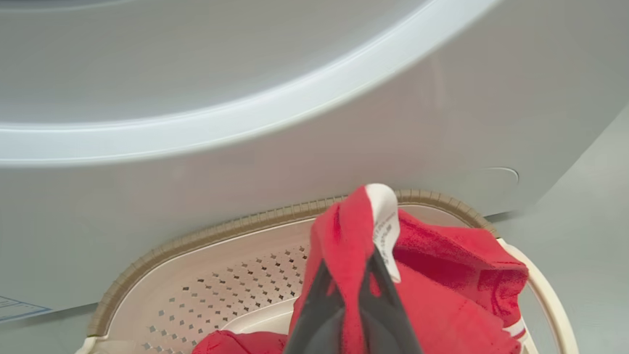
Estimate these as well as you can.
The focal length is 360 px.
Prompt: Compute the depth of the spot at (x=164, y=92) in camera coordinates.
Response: The camera depth at the spot at (x=164, y=92) is 18.6 cm.

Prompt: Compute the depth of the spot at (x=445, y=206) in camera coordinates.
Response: The camera depth at the spot at (x=445, y=206) is 22.8 cm.

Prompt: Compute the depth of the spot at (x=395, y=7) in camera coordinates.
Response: The camera depth at the spot at (x=395, y=7) is 15.9 cm.

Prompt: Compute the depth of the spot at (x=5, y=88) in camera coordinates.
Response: The camera depth at the spot at (x=5, y=88) is 17.1 cm.

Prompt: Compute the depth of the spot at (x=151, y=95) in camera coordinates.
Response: The camera depth at the spot at (x=151, y=95) is 18.5 cm.

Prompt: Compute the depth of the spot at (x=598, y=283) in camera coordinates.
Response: The camera depth at the spot at (x=598, y=283) is 34.1 cm.

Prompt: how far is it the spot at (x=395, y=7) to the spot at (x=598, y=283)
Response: The segment joining the spot at (x=395, y=7) and the spot at (x=598, y=283) has a length of 37.8 cm.

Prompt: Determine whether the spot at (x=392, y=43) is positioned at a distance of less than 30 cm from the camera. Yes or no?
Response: Yes.

